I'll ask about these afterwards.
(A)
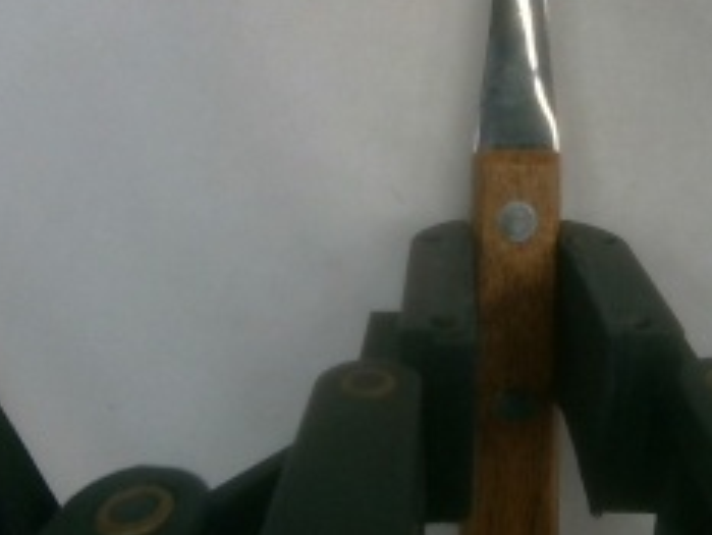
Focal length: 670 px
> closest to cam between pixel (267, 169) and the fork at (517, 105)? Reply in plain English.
Weighing pixel (267, 169) against the fork at (517, 105) for camera distance, the nearer is the fork at (517, 105).
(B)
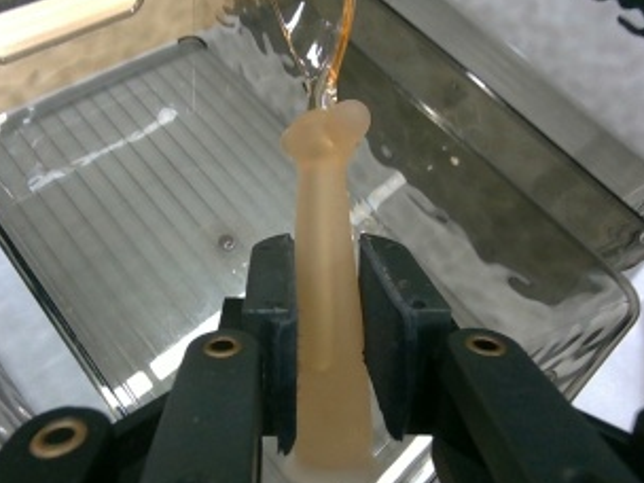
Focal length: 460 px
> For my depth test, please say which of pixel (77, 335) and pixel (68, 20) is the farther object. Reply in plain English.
Between pixel (77, 335) and pixel (68, 20), the greater distance from the camera belongs to pixel (68, 20).
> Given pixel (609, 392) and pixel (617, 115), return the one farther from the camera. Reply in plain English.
For pixel (609, 392) versus pixel (617, 115), the deeper object is pixel (617, 115).
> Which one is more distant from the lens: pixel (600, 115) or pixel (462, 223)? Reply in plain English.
Of the two, pixel (600, 115) and pixel (462, 223), the farther is pixel (600, 115).
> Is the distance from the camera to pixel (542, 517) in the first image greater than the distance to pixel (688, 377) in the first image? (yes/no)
Yes
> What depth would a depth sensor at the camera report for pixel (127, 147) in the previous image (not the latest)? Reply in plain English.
The camera sees pixel (127, 147) in the previous image (not the latest) at a depth of 4.7 inches.
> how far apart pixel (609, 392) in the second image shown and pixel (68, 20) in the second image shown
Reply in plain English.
The direct distance between pixel (609, 392) in the second image shown and pixel (68, 20) in the second image shown works out to 12.7 inches.
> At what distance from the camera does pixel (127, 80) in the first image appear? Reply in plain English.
The z-distance from the camera to pixel (127, 80) in the first image is 4.6 inches.
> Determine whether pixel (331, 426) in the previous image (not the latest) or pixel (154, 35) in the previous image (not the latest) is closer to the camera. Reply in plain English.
Out of pixel (331, 426) in the previous image (not the latest) and pixel (154, 35) in the previous image (not the latest), closest to the camera is pixel (331, 426) in the previous image (not the latest).
